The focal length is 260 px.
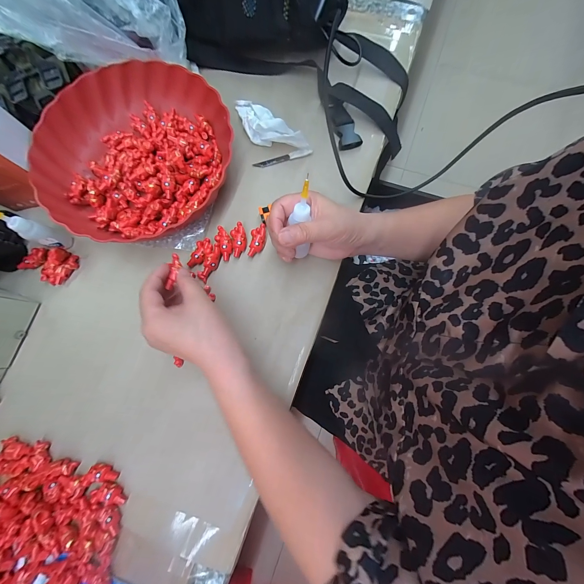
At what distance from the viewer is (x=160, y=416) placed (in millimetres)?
297

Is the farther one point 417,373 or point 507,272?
point 417,373

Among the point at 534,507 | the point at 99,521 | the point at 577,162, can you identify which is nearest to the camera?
the point at 534,507

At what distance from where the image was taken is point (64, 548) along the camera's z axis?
0.263 meters

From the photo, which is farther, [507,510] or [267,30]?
[267,30]

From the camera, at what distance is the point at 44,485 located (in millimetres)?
278

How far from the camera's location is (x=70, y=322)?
33.8 cm

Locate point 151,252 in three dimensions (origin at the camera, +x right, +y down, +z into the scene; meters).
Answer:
(-0.184, -0.052, 0.337)

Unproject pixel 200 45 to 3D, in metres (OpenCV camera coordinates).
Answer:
(-0.134, -0.362, 0.377)

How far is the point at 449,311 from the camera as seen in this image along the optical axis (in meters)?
0.230

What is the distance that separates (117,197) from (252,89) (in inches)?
9.91

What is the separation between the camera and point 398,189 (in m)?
0.953

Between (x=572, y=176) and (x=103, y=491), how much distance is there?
50.1cm

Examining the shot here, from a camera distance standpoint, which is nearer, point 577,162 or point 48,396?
point 577,162

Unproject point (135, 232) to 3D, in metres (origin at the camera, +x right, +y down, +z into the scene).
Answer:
(-0.193, -0.073, 0.317)

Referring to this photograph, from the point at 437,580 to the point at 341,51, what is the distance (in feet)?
1.803

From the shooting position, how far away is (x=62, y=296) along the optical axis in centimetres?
34.2

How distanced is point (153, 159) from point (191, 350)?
10.92 inches

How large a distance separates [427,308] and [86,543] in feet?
1.378

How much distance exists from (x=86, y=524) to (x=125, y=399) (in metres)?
0.119

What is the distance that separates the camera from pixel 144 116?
14.32 inches

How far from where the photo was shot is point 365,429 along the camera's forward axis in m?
0.397

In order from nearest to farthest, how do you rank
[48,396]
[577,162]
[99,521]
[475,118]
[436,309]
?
1. [577,162]
2. [436,309]
3. [99,521]
4. [48,396]
5. [475,118]
